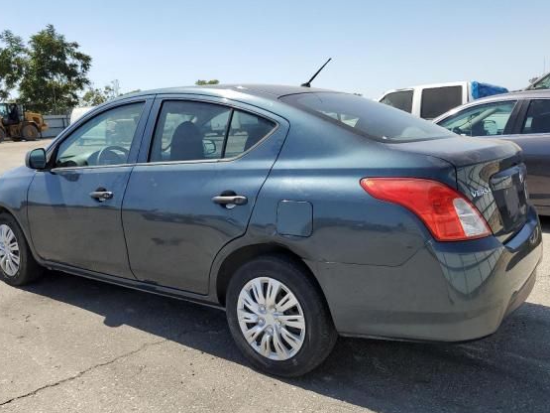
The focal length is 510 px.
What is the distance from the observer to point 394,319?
2.47 metres

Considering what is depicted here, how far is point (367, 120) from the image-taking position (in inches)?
120

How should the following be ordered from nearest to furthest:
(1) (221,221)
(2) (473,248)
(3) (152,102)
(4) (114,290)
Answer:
1. (2) (473,248)
2. (1) (221,221)
3. (3) (152,102)
4. (4) (114,290)

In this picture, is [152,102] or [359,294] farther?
[152,102]

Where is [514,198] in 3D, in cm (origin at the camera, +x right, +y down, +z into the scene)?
(133, -5, 285)

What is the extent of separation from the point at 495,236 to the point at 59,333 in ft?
9.49

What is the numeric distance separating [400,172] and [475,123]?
178 inches

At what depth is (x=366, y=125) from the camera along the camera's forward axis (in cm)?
294

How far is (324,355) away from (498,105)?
479cm

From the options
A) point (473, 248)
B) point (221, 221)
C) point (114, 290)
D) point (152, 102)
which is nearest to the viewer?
point (473, 248)

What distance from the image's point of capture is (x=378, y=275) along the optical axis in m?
2.46

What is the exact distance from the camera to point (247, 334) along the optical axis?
2.94 meters

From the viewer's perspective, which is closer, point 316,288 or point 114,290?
point 316,288

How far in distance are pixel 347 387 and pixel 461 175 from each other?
1274mm

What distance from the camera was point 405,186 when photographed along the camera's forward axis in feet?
7.87

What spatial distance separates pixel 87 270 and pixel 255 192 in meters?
1.79

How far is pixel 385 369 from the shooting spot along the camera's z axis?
2.96 metres

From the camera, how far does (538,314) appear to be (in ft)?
12.0

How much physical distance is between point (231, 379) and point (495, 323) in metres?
1.43

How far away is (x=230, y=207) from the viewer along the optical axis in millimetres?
2882

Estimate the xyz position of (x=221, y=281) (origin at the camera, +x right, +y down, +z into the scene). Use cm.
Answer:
(-33, 45, 312)

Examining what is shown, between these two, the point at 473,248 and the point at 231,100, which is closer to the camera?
the point at 473,248

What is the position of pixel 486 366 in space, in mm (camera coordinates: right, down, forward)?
(1211, 918, 2939)
